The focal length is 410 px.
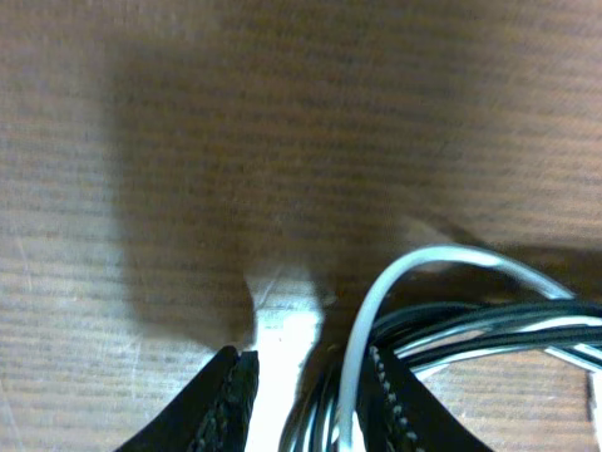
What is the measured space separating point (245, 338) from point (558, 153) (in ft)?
0.28

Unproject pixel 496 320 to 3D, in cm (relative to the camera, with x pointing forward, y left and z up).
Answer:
(9.6, -4.7, -2.3)

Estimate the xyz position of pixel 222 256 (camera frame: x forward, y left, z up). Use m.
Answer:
(0.094, 0.018, -0.007)

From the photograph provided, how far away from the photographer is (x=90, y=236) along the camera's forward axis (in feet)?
0.30

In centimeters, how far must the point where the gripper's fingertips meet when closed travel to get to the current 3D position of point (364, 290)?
2.4

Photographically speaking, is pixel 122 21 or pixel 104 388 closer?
pixel 122 21

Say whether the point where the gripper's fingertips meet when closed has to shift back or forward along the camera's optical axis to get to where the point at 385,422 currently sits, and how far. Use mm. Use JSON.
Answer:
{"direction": "back", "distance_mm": 19}

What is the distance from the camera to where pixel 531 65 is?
0.09 meters

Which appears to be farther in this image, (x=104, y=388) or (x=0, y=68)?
(x=104, y=388)

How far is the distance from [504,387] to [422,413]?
62 mm

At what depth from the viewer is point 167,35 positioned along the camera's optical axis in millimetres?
79

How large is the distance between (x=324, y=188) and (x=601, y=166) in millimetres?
66

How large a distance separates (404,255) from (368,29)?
0.05 metres

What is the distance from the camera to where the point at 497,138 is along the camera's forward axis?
90mm

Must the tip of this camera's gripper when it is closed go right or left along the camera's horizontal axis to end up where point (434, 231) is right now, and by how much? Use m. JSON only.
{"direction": "right", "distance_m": 0.031}

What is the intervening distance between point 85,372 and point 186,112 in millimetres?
68

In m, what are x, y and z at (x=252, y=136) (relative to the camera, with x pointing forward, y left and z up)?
(0.086, 0.010, 0.019)

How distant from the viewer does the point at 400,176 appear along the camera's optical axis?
0.298 ft

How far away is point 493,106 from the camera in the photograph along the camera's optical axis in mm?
88

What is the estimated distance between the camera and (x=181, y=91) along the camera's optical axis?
0.271 ft

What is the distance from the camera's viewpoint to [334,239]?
0.309ft

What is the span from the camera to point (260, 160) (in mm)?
88

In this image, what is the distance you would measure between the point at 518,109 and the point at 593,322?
0.06 metres

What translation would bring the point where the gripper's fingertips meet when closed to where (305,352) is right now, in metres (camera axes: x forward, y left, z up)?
(0.007, -0.001, 0.002)
